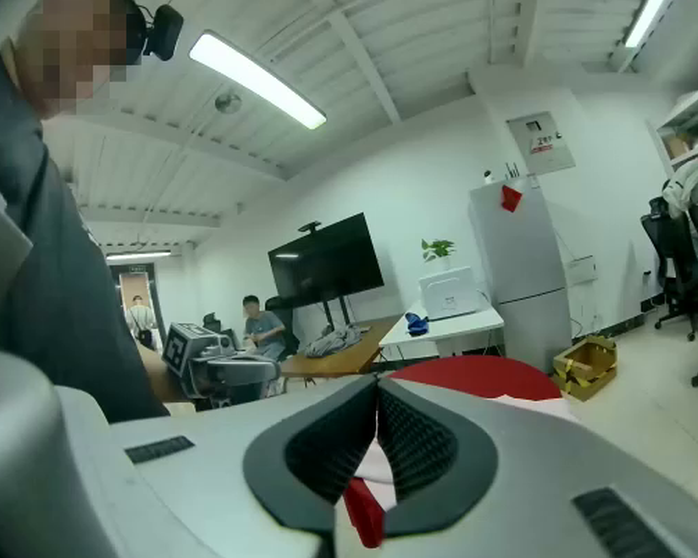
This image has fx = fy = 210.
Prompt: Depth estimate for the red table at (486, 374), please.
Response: Around 1.7 ft.

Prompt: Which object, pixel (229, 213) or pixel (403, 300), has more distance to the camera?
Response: That would be pixel (229, 213).

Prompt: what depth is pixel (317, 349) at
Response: It's about 3.8 ft away.

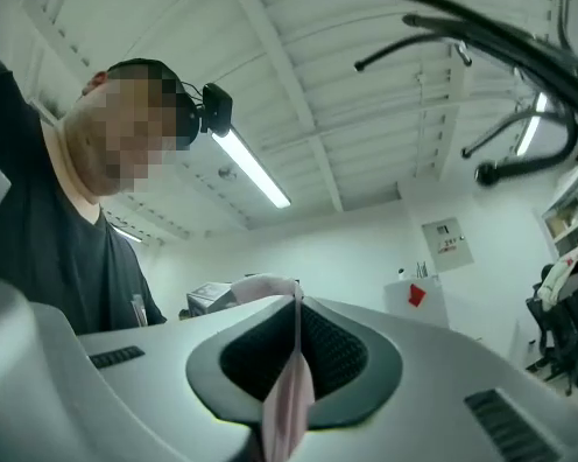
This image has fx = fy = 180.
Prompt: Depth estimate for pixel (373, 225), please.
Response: Around 7.1 ft.

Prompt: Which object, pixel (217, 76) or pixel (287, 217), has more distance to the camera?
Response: That would be pixel (287, 217).

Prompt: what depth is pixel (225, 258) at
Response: It's about 10.2 ft away.

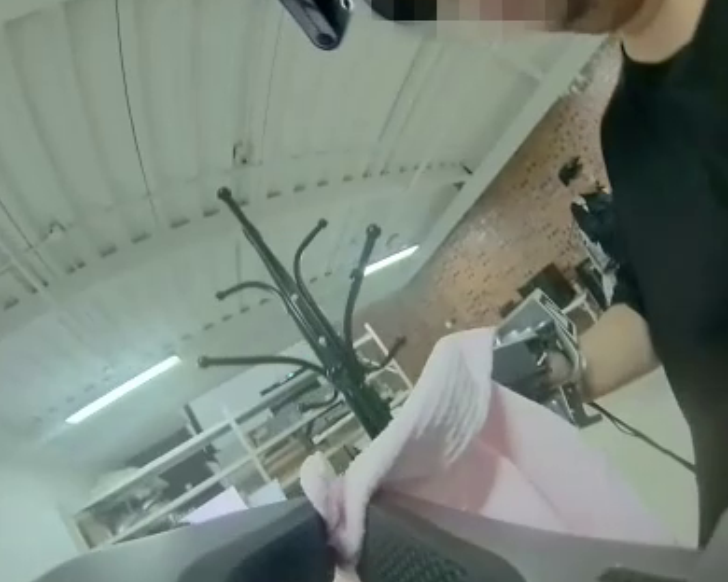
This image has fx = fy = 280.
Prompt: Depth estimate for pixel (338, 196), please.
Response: Around 7.8 ft.

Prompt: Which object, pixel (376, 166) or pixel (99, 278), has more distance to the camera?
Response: That would be pixel (376, 166).

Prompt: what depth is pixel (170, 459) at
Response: It's about 6.4 ft away.

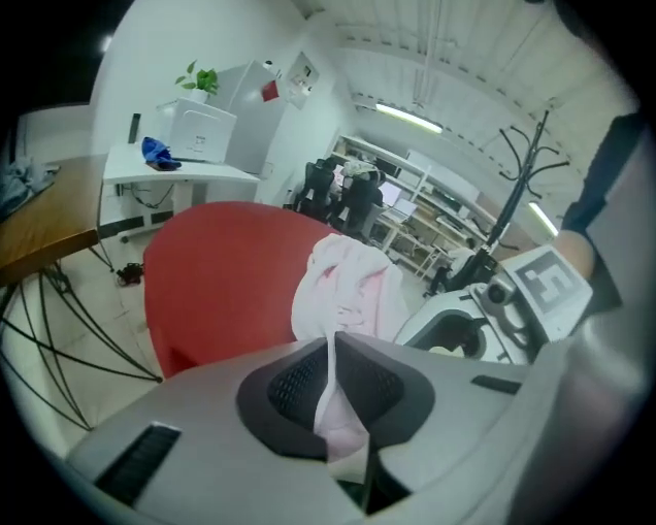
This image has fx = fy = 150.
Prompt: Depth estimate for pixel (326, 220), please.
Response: Around 7.4 ft.

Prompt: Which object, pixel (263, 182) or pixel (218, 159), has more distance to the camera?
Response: That would be pixel (263, 182).

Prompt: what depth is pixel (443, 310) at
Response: It's about 0.4 ft away.

